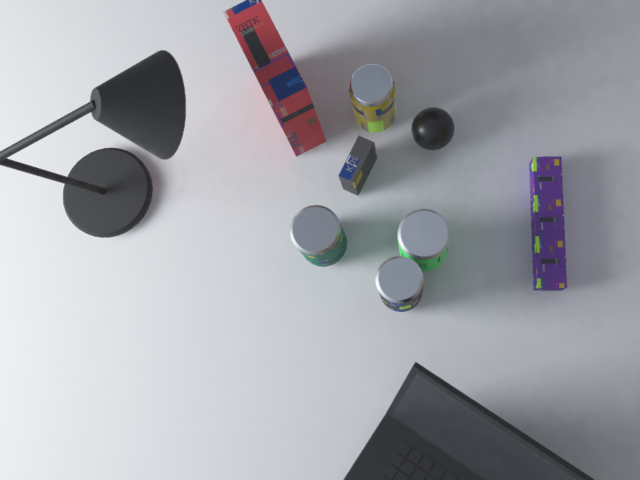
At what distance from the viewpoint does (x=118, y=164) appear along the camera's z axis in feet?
3.98

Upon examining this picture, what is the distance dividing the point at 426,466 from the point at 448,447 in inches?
1.97

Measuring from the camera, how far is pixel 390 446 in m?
1.07

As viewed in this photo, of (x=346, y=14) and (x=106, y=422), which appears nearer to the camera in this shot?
(x=106, y=422)

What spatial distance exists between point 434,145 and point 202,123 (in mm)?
391

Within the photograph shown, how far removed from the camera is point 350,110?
47.24 inches

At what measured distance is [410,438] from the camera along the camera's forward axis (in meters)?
1.07

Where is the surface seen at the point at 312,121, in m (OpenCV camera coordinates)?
(-0.011, -0.177, 1.092)

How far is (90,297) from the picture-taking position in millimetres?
1192

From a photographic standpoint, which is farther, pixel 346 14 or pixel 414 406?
pixel 346 14

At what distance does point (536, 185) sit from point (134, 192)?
0.64 meters

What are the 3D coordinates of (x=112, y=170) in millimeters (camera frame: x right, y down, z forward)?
(-344, -115, 1212)

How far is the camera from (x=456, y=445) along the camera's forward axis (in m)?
1.01

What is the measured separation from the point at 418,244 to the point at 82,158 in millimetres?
601

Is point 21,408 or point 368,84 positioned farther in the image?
point 21,408

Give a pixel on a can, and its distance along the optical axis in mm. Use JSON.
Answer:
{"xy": [424, 238], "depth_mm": 1030}

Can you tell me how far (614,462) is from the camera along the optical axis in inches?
41.03

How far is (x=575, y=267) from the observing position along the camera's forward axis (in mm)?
1104

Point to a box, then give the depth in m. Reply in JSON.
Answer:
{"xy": [547, 224], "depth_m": 1.085}
